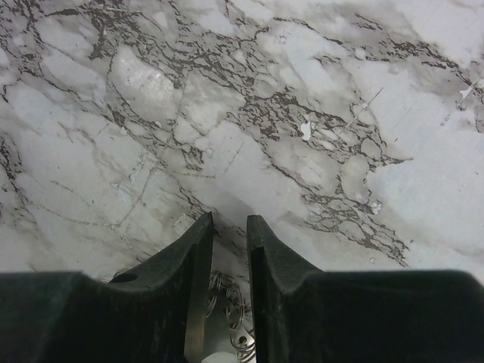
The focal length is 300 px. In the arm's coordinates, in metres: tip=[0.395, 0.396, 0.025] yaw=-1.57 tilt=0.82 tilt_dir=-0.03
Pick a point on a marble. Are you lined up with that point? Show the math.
Marble: pixel (327, 117)
Going straight down, the gripper lands at: (229, 217)
Error right in the image: about 0.049 m
Error up in the image: about 0.051 m
Image right, in the arm's axes = (cos(yaw), sin(yaw)) = (cos(-1.57), sin(-1.57)) = (0.001, -1.000)
Image up, in the arm's axes = (-sin(yaw), cos(yaw)) = (1.000, 0.001)
Move = error right * image right + error up * image up = 0.049 * (0.001, -1.000) + 0.051 * (1.000, 0.001) = (0.051, -0.049) m
Goal = tip + move = (0.395, 0.396) + (0.051, -0.049) = (0.446, 0.347) m
Distance to move = sqrt(0.051^2 + (-0.049)^2) = 0.071 m
Lined up (within 0.02 m)? 0.071 >= 0.02, so no
